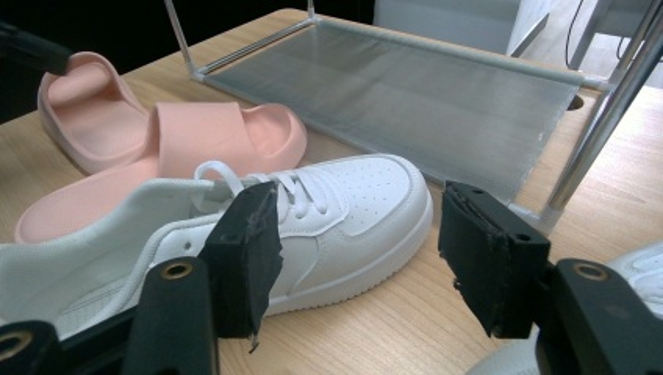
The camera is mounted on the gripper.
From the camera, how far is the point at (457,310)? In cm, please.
I'd estimate 22.7 centimetres.
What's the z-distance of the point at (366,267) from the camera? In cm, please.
Roughly 22.4 centimetres.
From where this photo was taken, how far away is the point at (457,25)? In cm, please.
Close to 167.5 centimetres.
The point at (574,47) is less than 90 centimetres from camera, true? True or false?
False.
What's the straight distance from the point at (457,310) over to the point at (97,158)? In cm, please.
~37.3 centimetres
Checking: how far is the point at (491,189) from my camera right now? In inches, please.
It's 11.8 inches away.
